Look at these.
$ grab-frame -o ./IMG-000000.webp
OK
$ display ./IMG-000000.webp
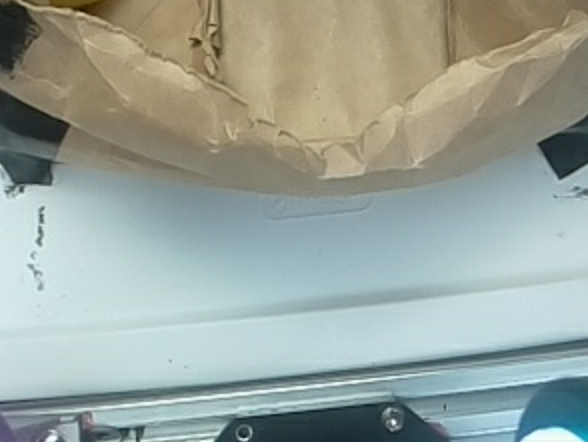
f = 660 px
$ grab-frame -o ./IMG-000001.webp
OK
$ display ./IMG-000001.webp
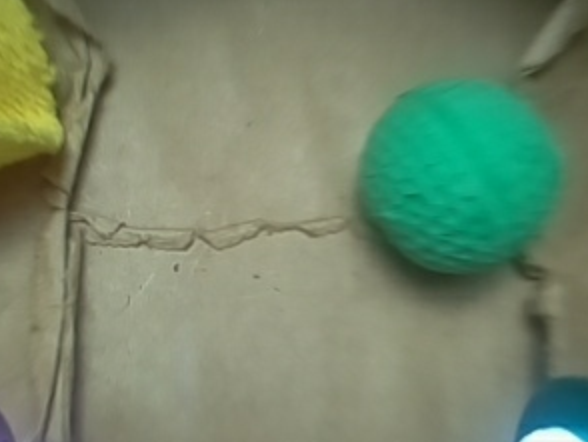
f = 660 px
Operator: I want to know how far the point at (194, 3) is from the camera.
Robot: 16.1 cm
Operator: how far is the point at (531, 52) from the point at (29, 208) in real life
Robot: 12.8 cm
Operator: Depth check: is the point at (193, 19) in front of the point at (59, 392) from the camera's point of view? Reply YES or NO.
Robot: NO
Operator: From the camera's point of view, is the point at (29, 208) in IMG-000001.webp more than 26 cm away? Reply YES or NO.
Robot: NO
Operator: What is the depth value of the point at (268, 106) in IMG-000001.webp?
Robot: 15.8 cm
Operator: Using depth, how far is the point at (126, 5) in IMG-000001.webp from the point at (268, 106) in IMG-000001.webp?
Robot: 4.3 cm
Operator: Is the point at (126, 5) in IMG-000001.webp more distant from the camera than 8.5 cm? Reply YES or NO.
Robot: YES
